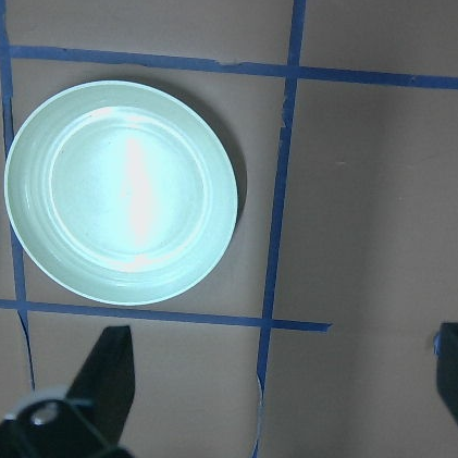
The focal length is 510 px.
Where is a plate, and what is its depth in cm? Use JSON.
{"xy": [122, 186], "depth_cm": 44.3}
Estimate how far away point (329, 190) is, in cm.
44.8
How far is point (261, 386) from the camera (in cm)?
51.5
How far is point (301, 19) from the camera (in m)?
0.403
